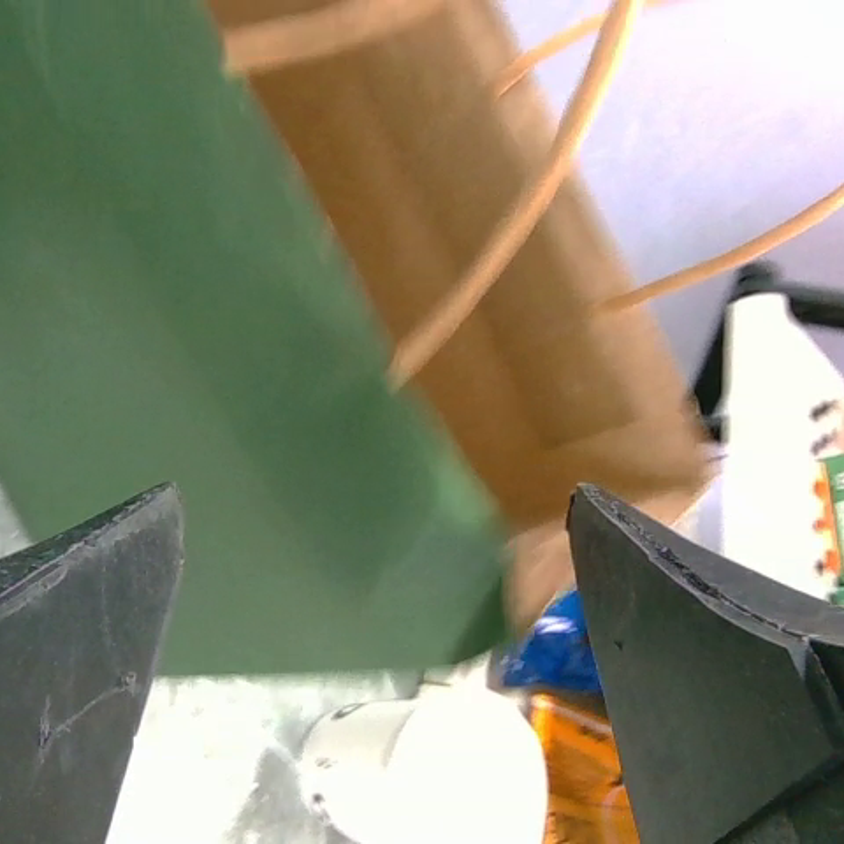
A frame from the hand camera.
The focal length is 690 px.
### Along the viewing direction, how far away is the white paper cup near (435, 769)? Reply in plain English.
12 inches.

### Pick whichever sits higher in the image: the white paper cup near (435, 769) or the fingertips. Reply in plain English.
The fingertips are higher in the image.

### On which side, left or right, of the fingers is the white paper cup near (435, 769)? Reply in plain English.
Right.

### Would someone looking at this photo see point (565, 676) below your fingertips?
Yes.

